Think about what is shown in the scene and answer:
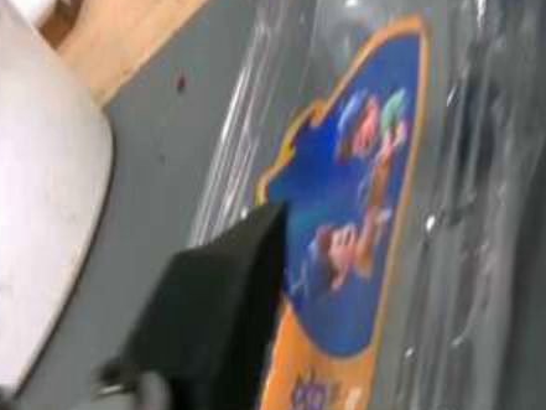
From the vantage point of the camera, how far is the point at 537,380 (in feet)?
0.416

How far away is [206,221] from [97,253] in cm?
10.3

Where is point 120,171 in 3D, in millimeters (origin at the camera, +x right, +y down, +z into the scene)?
(-84, -14, 363)

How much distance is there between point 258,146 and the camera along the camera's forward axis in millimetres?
248

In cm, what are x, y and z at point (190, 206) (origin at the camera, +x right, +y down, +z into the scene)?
(-3.6, 0.1, 28.4)

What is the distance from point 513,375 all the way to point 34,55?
289 millimetres

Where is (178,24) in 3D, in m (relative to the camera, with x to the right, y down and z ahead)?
(-0.058, -0.087, 0.405)

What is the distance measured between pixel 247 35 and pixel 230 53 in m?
0.012

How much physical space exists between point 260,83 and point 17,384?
0.549 ft

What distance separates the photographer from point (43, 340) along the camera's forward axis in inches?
12.76

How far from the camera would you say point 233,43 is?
326 mm

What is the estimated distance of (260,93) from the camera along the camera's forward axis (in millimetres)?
273

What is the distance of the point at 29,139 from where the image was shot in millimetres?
320

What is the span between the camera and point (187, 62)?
14.20 inches

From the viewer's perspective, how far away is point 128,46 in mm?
466

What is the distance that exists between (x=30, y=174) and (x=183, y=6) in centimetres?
14.0

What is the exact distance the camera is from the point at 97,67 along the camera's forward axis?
1.631ft
